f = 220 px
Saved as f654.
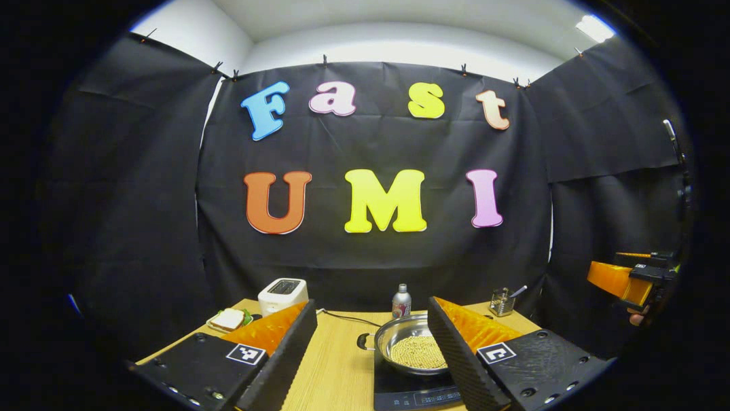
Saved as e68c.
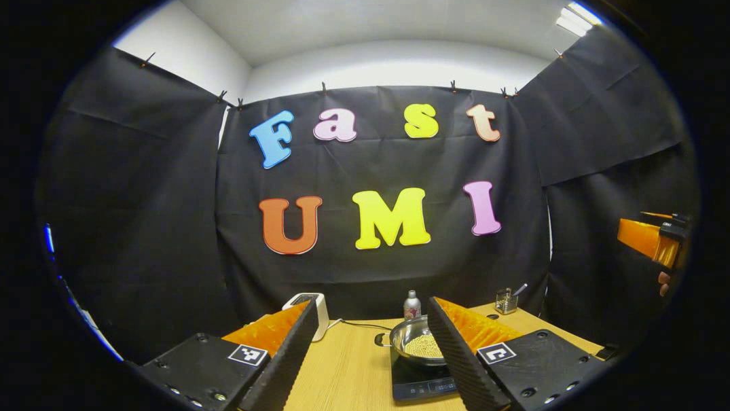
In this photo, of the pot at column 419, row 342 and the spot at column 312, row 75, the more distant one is the spot at column 312, row 75.
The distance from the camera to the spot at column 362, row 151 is 997 millimeters.
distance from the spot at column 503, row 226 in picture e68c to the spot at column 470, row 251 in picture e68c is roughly 230 millimeters
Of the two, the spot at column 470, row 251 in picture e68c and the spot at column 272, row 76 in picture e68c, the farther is the spot at column 272, row 76 in picture e68c.
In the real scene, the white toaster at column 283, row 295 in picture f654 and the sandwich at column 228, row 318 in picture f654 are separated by 237 millimeters, point to point.
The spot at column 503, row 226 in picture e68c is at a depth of 903 millimeters.
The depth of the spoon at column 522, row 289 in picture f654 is 530 millimeters.
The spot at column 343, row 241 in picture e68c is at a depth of 914 millimeters.
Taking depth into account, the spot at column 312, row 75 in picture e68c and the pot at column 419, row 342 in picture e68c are 1818 millimeters apart.
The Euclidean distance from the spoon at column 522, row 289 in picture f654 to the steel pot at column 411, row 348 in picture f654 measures 444 millimeters.
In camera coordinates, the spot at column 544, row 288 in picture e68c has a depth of 751 millimeters.
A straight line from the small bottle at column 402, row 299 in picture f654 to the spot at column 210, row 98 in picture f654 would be 1333 millimeters long.
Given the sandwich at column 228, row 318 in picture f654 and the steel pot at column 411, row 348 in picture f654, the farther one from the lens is the sandwich.
